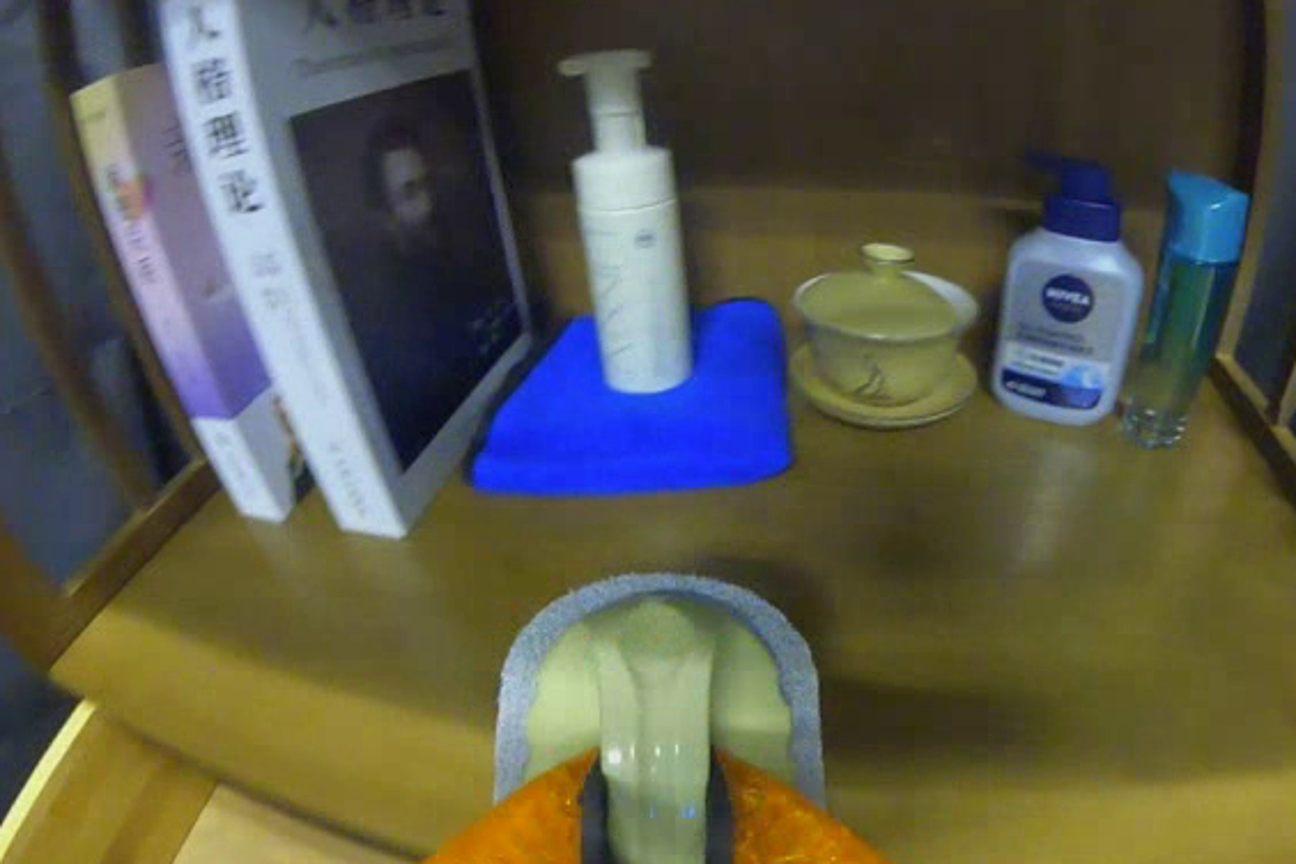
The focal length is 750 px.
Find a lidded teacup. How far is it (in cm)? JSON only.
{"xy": [881, 329], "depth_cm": 29.0}
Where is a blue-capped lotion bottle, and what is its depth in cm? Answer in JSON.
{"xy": [1065, 318], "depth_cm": 28.5}
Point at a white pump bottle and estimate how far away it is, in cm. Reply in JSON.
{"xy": [630, 228], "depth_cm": 30.2}
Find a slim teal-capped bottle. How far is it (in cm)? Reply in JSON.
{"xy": [1184, 306], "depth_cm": 25.1}
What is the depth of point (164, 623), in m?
0.26
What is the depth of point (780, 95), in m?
0.34
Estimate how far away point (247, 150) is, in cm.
19.5
